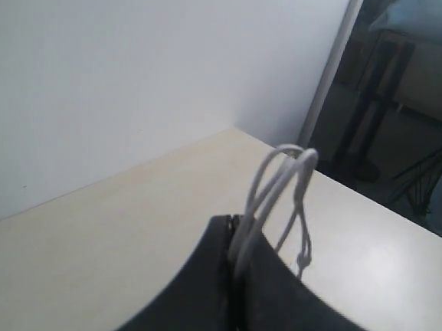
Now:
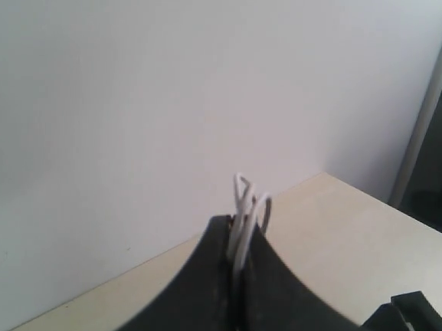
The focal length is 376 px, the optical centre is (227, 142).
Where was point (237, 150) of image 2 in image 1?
[150, 91]
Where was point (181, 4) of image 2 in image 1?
out of view
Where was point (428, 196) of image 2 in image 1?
[322, 165]
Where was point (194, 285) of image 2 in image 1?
on the gripper
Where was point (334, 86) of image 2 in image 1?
[247, 40]
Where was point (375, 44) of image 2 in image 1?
[286, 3]
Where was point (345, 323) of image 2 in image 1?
on the gripper
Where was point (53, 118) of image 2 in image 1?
out of view
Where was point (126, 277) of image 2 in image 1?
[22, 219]
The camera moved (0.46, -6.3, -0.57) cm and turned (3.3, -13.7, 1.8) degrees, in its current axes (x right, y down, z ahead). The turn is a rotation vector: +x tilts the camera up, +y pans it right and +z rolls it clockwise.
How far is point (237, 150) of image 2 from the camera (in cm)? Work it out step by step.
Match in image 1: (150, 91)
Lens distortion: small
Without the rotation = (150, 91) rotated by (-3.3, 13.7, -1.8) degrees = (240, 115)
Shift in y = 115 - 150 = -35 px
Pixels from centre = 115 - 142 = -27 px
Depth = (focal length × move down - pixels from centre × move ahead) / shift = (376 × (-6.3) - (-27) × (-0.57)) / (-35) = (-2368.8 - 15.39) / (-35) = -2384.19 / (-35) = 68.1 cm
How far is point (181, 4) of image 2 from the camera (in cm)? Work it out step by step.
Match in image 1: out of view, so can't triangulate
Depth ≈ 47.6 cm
